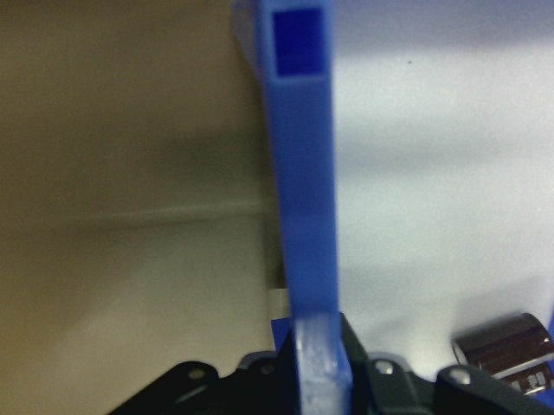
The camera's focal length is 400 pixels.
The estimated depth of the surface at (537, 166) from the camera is 26.1 cm.
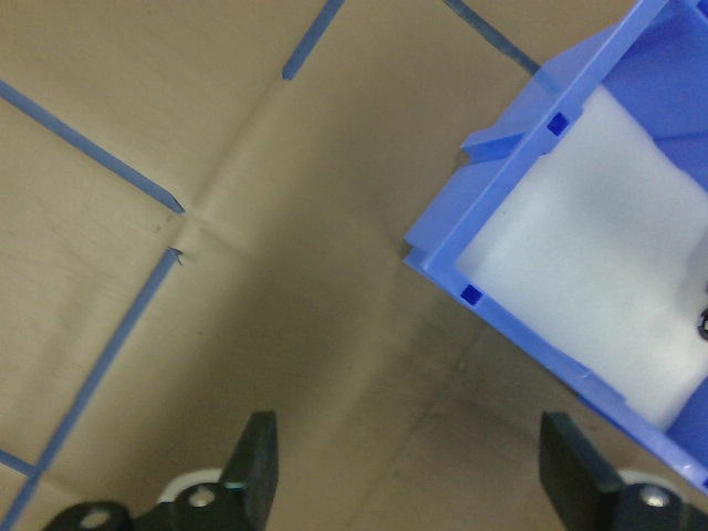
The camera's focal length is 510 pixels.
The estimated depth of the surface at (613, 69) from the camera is 35.6 cm.
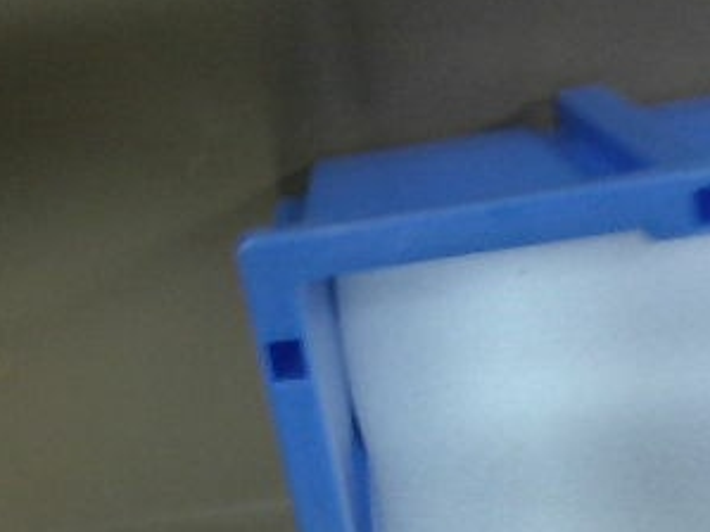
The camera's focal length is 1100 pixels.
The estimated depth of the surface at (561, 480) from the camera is 38.2 cm.
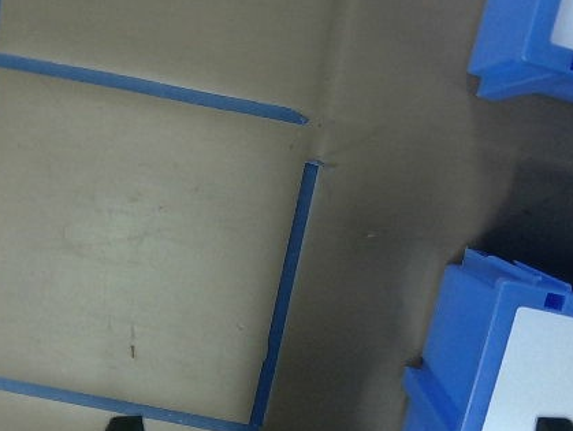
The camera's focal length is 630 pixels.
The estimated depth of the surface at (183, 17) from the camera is 44.0 cm.
